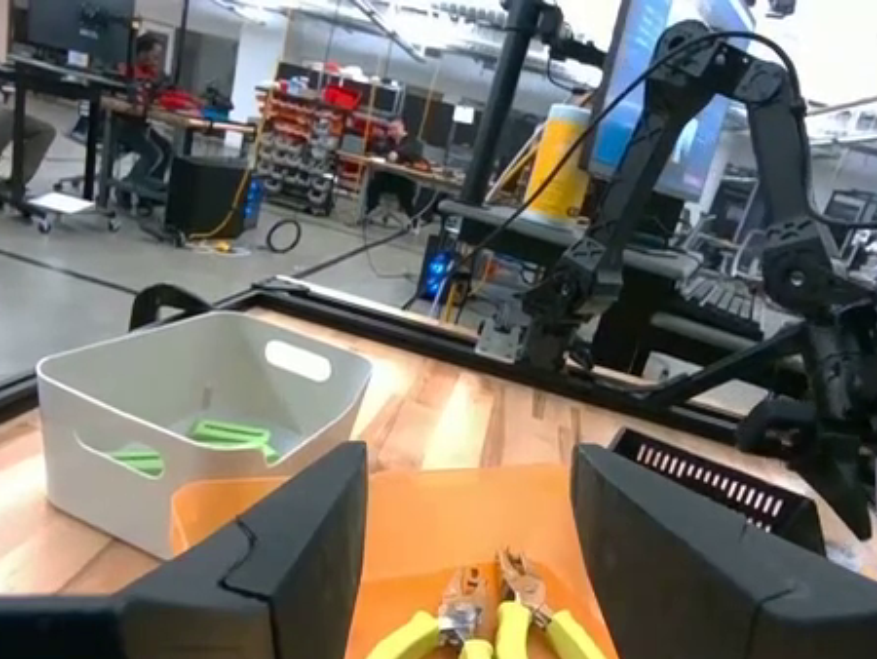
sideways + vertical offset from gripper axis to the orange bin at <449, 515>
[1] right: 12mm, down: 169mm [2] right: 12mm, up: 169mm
1

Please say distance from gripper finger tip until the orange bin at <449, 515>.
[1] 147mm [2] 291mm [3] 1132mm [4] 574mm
2

